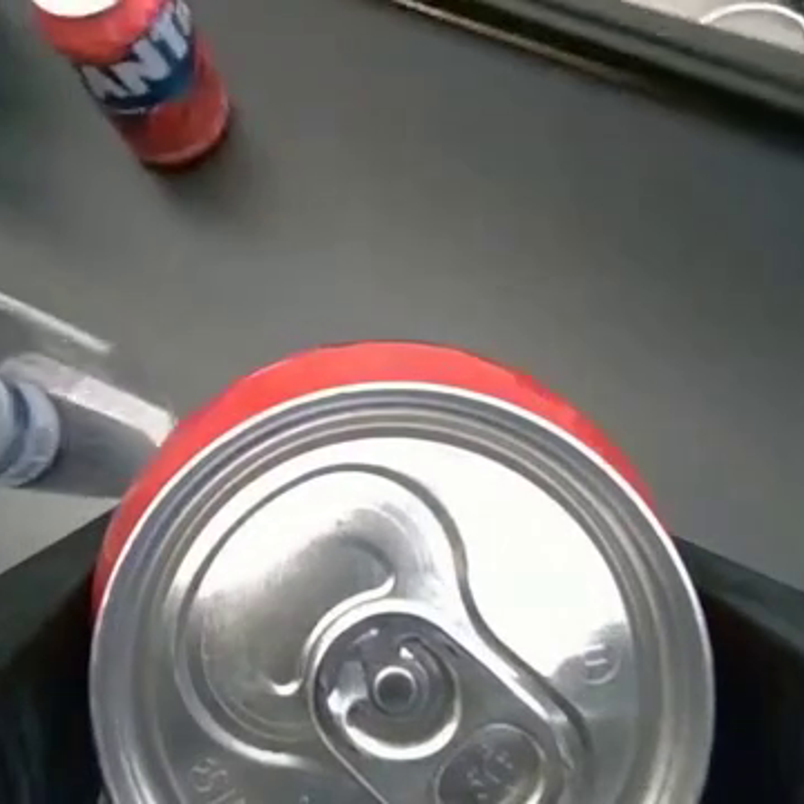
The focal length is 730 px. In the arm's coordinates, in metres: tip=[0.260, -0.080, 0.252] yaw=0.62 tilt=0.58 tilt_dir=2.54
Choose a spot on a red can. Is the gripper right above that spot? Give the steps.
Red can: pixel (394, 586)
Where the gripper would land: (371, 528)
Gap right in the picture ≈ 0.006 m
Gap up in the picture ≈ -0.007 m
Picture right, in the arm's axes = (cos(yaw), sin(yaw)) = (cos(0.62), sin(0.62)) = (0.814, 0.581)
Picture up, in the arm's axes = (-sin(yaw), cos(yaw)) = (-0.581, 0.814)
Move = gap right × picture right + gap up × picture up = 0.006 × (0.814, 0.581) + (-0.007) × (-0.581, 0.814) = (0.009, -0.002) m
New position = tip + move = (0.260, -0.080) + (0.009, -0.002) = (0.269, -0.082) m
Length of the move = √(0.009² + (-0.002)²) = 0.009 m
Lined up (within 0.02 m)? 0.009 < 0.02, so yes
